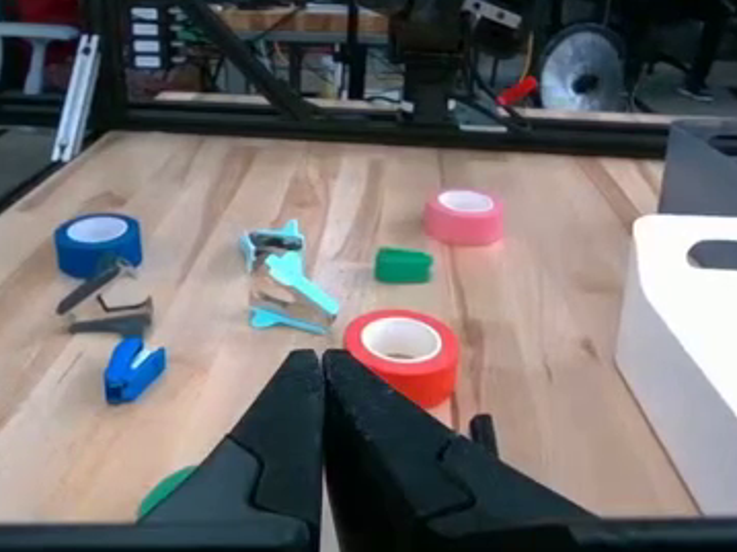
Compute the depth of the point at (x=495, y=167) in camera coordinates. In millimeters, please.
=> 692 mm
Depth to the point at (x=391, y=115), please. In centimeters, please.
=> 76.0 cm
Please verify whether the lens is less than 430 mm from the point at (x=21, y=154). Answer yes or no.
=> no
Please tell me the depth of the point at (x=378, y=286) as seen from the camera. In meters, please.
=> 0.466 m
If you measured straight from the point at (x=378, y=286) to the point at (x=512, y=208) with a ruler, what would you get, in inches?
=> 7.5 in
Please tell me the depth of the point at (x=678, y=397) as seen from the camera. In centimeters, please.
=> 33.3 cm
